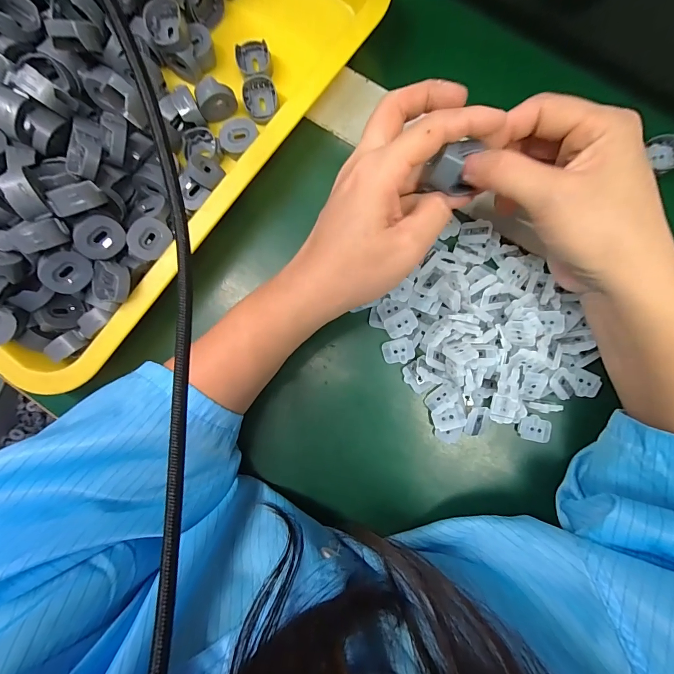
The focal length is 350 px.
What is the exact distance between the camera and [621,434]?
203mm

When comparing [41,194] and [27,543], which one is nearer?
[27,543]

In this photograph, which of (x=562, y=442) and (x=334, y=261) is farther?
(x=562, y=442)

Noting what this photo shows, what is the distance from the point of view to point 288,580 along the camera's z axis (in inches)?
6.38

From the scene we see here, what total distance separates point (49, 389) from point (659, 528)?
13.99 inches

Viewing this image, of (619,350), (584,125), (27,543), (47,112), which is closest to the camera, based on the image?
(27,543)

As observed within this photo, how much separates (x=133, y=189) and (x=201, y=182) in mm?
55

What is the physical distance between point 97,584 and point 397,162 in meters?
0.240

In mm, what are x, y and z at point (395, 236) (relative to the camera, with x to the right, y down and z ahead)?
(29, -50, 174)

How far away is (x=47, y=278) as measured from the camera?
0.214 m

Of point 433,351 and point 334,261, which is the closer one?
point 334,261

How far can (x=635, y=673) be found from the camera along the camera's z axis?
0.508 feet

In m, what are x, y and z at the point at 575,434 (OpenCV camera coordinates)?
(0.165, 0.068, 0.240)

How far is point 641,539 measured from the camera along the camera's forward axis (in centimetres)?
17.3

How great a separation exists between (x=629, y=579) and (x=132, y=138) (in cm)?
38.3

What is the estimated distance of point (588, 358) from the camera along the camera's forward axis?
0.238 m

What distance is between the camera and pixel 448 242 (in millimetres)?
251

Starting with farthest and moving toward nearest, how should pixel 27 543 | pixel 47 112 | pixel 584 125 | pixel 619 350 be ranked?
pixel 47 112 > pixel 619 350 > pixel 584 125 > pixel 27 543

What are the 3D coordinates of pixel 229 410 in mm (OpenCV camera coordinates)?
(-64, 44, 208)

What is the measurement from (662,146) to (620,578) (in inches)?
11.35

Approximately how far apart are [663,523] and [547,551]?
2.17 inches

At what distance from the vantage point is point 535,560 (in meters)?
0.193

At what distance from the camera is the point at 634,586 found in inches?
6.44
